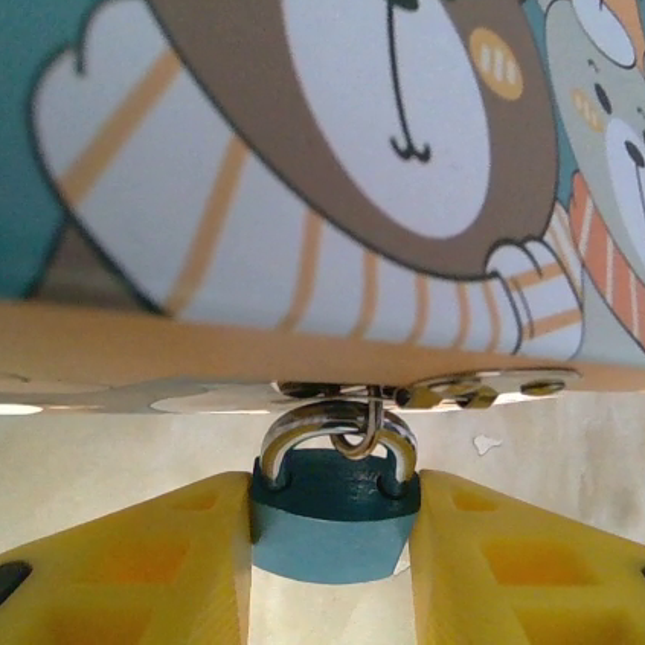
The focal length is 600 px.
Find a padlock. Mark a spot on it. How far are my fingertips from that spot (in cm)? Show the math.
Where the fingertips would meet: at (333, 503), depth: about 9.4 cm
Padlock: at (333, 514), depth: about 8.0 cm
Forward = object depth - fingertip depth = 8.0 - 9.4 = -1.4 cm
Right of the fingertips: about 0.0 cm
Down from the fingertips: about -0.3 cm
Distance = sqrt(forward^2 + right^2 + down^2) = sqrt((-1.4)^2 + 0.0^2 + (-0.3)^2) = 1.4 cm
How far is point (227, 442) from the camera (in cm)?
13.7
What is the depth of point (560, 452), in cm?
23.7
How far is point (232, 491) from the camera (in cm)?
8.3
